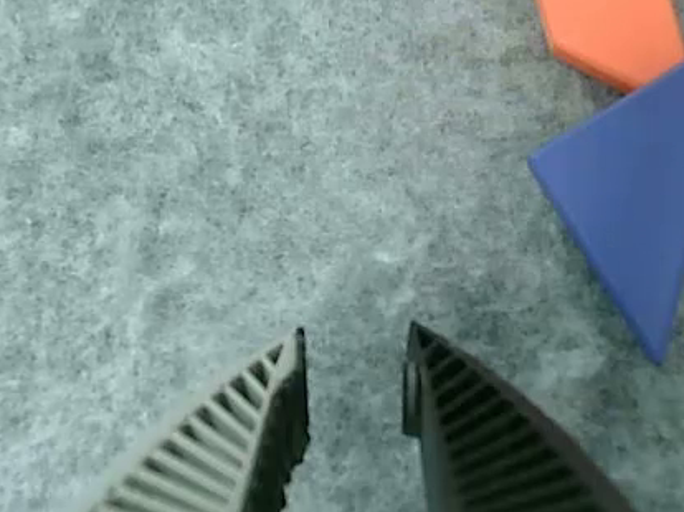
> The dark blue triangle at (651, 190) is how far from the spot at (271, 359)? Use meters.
Close to 0.078 m.
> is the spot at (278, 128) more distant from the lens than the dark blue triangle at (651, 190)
Yes
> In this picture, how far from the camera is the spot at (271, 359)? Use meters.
It's 0.124 m away.
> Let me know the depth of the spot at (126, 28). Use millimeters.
About 172 mm.
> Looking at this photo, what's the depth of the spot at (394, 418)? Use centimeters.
The spot at (394, 418) sits about 14.8 cm away.
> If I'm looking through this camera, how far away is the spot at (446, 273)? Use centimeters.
Roughly 15.3 cm.
